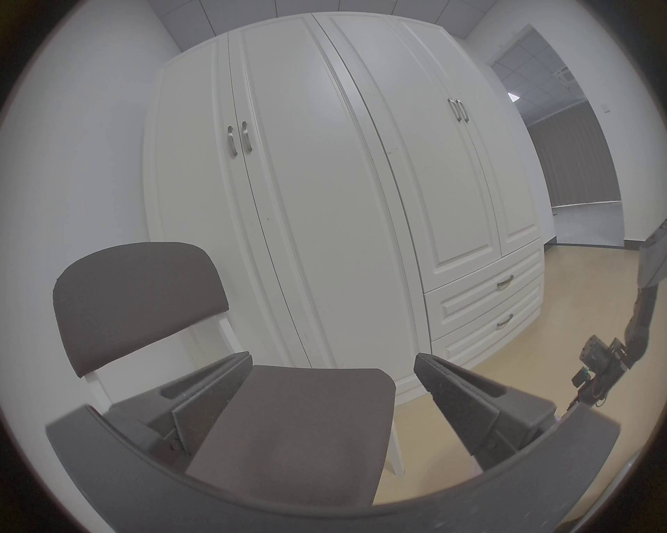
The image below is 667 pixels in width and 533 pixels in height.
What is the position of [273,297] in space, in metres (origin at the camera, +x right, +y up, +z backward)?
(-0.165, -0.083, -0.484)

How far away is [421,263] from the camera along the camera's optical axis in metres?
0.510

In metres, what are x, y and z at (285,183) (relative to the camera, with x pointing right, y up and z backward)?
(-0.127, 0.227, -0.454)

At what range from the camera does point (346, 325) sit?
0.510 meters

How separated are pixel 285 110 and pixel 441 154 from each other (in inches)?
20.22

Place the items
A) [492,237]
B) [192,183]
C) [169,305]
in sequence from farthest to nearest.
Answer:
[492,237] → [192,183] → [169,305]

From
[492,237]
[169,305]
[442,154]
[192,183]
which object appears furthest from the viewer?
[492,237]

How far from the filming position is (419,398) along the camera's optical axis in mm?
576

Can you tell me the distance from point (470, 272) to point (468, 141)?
19.16 inches

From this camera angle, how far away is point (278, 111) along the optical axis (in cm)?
42.6

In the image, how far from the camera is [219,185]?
0.437m

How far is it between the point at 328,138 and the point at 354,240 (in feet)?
1.005

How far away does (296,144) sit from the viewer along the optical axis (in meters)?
0.443

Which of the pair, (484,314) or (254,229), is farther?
(484,314)

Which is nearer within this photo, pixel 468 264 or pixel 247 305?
pixel 247 305

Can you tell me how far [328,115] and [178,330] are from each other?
26.88 inches

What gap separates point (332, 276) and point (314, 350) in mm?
232

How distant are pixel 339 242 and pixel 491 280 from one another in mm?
590

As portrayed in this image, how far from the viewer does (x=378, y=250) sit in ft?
1.621

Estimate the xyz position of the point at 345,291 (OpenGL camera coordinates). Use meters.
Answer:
(0.036, -0.067, -0.499)

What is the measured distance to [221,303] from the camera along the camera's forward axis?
402mm

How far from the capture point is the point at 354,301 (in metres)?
0.504

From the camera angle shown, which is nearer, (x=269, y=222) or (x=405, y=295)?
(x=269, y=222)
